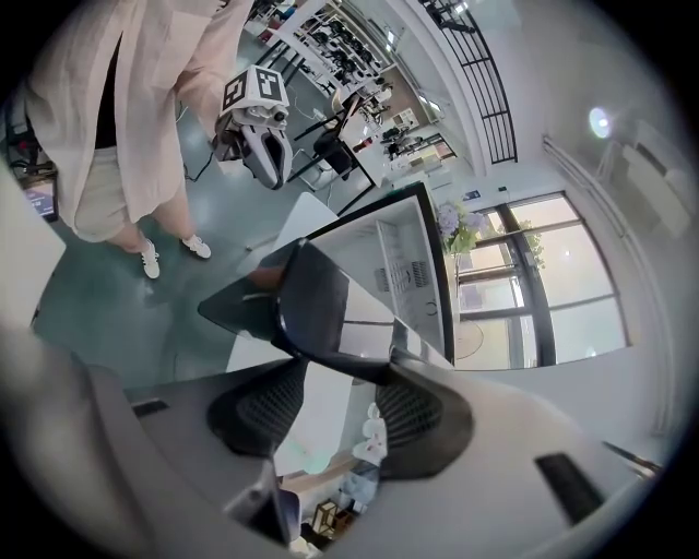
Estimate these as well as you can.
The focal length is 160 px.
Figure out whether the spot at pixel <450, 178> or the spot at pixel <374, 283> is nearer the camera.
The spot at pixel <374, 283>

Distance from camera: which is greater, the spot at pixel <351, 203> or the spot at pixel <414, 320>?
The spot at pixel <351, 203>

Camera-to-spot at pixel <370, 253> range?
0.61 m

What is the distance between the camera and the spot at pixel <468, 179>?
3.44 m

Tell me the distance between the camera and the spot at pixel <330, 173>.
2.16 m

